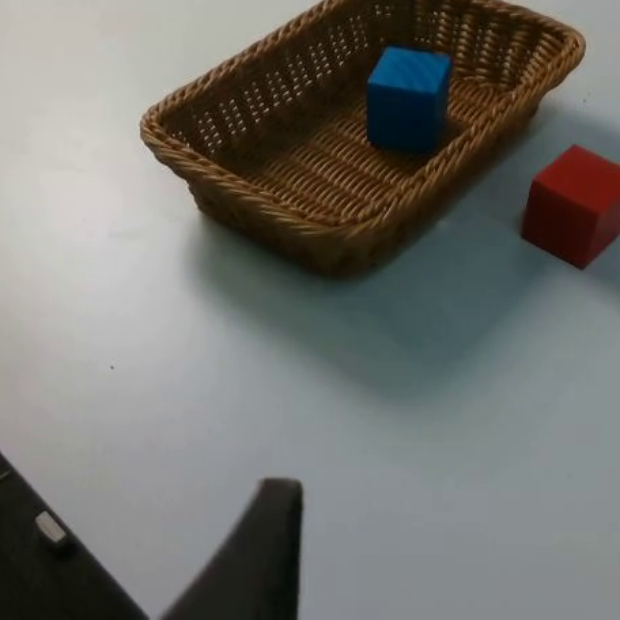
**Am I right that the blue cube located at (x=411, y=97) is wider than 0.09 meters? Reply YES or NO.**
NO

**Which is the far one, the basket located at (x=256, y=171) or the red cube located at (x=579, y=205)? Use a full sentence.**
Out of the basket located at (x=256, y=171) and the red cube located at (x=579, y=205), the one further from the camera is the basket.

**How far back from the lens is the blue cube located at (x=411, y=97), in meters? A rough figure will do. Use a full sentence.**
The blue cube located at (x=411, y=97) is at a depth of 0.58 meters.

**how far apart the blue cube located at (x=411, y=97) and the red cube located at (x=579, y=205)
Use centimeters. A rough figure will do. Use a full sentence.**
The distance from the blue cube located at (x=411, y=97) to the red cube located at (x=579, y=205) is 14 centimeters.

